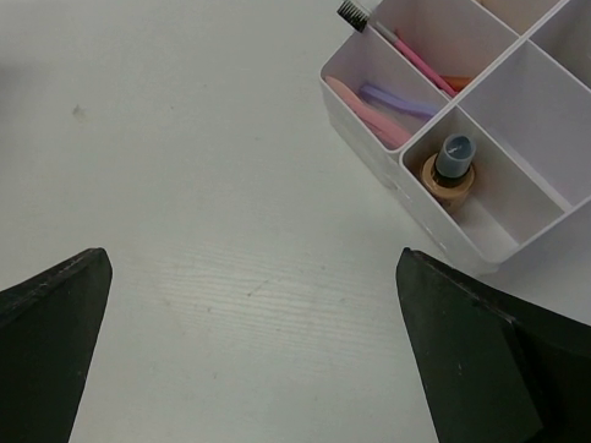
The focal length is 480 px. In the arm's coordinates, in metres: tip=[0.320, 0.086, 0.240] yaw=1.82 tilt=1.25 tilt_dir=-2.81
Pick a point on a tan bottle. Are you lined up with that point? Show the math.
Tan bottle: at (448, 170)
Spot straight below the gripper: (329, 335)
Gap right in the picture ≈ 0.089 m
Gap up in the picture ≈ 0.090 m
Picture right, in the arm's axes = (cos(yaw), sin(yaw)) = (cos(1.82), sin(1.82)) = (-0.247, 0.969)
Picture up, in the arm's axes = (-sin(yaw), cos(yaw)) = (-0.969, -0.247)
Move = gap right * picture right + gap up * picture up = 0.089 * (-0.247, 0.969) + 0.090 * (-0.969, -0.247) = (-0.109, 0.064) m
Goal = tip + move = (0.320, 0.086) + (-0.109, 0.064) = (0.211, 0.150) m
Length of the move = sqrt((-0.109)^2 + 0.064^2) = 0.126 m
Lined up (within 0.02 m)? 0.126 >= 0.02, so no
